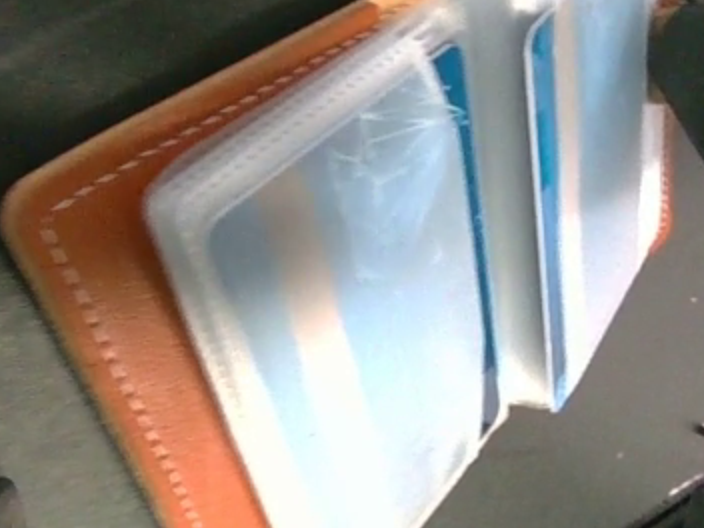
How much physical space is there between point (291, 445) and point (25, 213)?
0.05m

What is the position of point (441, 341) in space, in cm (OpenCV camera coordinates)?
(1.5, 1.3, 13.7)

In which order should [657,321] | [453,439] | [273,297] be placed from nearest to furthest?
[273,297] → [453,439] → [657,321]

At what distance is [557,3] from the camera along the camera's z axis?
12.2 centimetres

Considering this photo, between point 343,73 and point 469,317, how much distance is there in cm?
5.6

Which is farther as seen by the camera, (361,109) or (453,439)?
(453,439)

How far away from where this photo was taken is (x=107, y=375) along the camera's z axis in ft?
0.32

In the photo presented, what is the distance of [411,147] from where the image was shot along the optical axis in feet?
0.38

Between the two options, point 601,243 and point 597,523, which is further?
point 597,523

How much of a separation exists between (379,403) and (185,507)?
0.113ft

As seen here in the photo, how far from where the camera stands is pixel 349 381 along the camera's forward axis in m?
0.12

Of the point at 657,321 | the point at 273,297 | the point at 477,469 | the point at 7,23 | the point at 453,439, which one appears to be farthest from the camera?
the point at 657,321

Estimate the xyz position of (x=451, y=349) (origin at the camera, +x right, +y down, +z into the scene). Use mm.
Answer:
(18, 15, 141)

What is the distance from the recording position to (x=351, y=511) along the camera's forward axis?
132 mm

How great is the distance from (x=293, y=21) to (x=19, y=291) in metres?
0.05

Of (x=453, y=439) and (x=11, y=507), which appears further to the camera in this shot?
(x=453, y=439)

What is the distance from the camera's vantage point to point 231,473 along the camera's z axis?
0.394 feet

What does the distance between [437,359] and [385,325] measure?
1.9 centimetres

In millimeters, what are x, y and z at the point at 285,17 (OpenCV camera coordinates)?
(-9, -33, 105)

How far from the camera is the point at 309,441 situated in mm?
118

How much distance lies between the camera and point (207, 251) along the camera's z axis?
94 mm

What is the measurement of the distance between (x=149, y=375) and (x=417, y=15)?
0.207ft

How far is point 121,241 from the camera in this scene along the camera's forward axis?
0.307 ft
